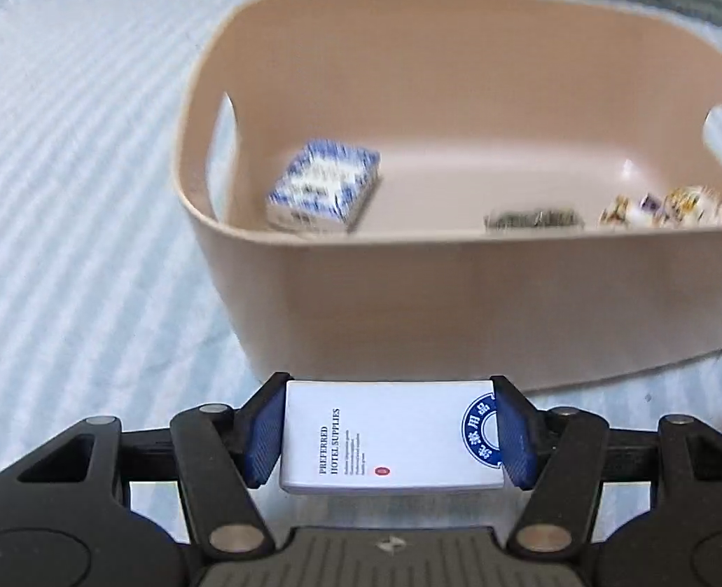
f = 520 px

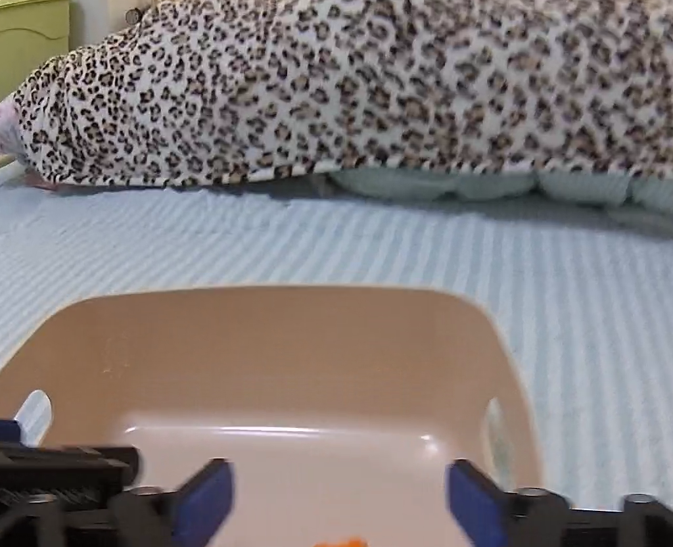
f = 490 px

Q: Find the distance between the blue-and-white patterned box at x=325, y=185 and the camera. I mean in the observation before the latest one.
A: About 0.282 m.
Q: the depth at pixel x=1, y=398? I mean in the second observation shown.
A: About 0.241 m.
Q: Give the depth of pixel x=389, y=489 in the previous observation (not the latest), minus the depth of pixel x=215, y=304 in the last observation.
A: -0.186 m.
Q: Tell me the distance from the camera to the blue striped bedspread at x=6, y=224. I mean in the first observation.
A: About 0.277 m.
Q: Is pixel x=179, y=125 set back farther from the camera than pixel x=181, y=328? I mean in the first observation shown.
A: No.
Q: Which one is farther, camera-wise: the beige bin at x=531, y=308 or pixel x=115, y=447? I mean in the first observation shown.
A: The beige bin at x=531, y=308.
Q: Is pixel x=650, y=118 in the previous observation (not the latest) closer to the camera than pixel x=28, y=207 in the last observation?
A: Yes.
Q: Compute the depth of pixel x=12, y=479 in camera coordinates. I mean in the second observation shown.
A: About 0.106 m.
